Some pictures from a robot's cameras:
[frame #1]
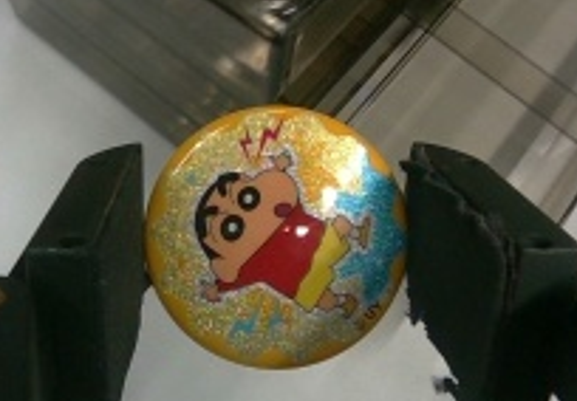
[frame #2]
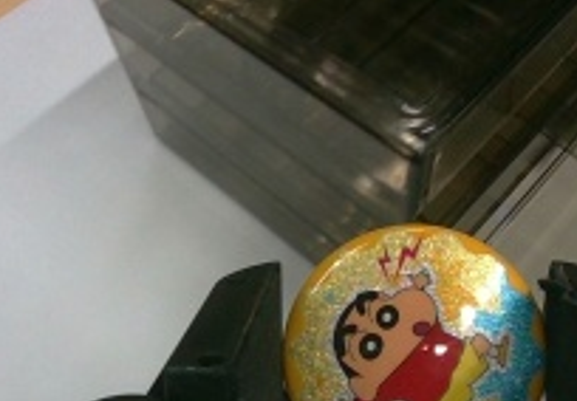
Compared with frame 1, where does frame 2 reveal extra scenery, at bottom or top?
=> top
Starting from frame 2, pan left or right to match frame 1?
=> right
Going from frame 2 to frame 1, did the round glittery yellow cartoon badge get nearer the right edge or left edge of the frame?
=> left edge
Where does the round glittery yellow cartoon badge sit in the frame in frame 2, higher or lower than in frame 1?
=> lower
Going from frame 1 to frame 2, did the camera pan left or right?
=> left
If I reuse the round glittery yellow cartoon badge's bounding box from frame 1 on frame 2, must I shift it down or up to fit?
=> down
